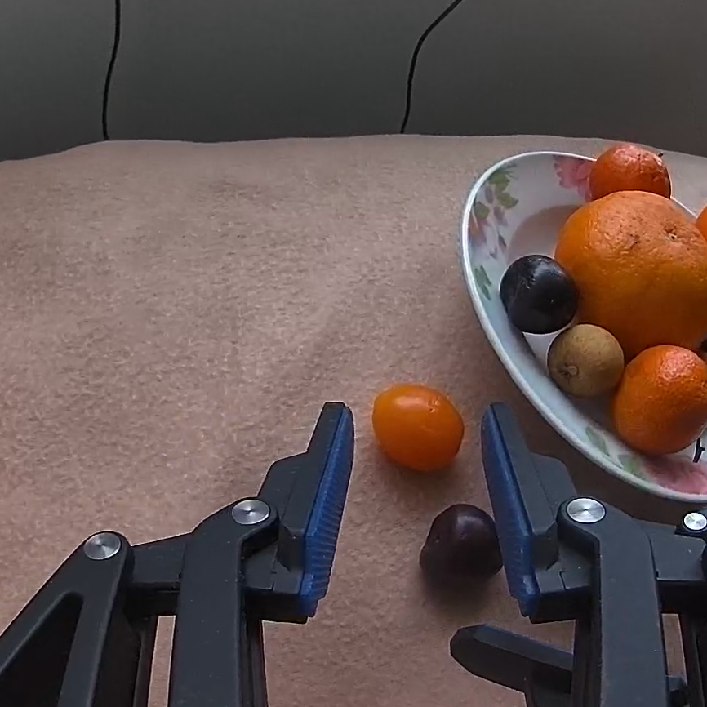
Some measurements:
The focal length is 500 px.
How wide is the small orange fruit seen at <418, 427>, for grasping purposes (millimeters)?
roughly 28mm
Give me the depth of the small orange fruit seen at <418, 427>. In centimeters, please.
Maybe 14.0cm.
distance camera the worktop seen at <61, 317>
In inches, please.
Roughly 5.5in.
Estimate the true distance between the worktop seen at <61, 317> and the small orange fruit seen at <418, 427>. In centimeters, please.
The distance is about 12.6cm.
